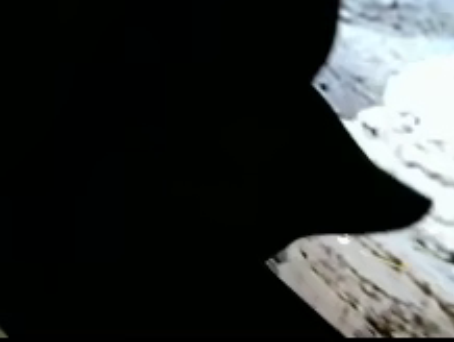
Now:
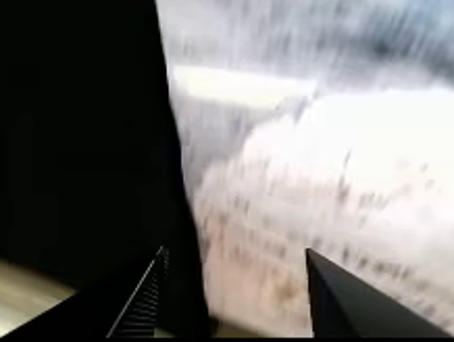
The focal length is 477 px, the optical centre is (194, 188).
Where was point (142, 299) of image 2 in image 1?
on the gripper
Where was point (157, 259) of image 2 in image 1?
on the gripper
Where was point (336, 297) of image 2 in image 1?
on the gripper
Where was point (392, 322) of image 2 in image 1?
on the gripper
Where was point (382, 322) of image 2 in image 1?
on the gripper
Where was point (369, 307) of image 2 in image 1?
on the gripper
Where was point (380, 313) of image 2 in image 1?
on the gripper
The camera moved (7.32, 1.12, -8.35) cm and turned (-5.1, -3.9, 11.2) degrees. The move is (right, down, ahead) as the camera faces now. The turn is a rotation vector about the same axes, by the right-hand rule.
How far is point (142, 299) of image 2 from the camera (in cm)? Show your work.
Match in image 1: it moves with the camera, so can't triangulate
Estimated depth ≈ 13.9 cm
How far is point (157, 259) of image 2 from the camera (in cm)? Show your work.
Match in image 1: it moves with the camera, so can't triangulate
Estimated depth ≈ 15.3 cm
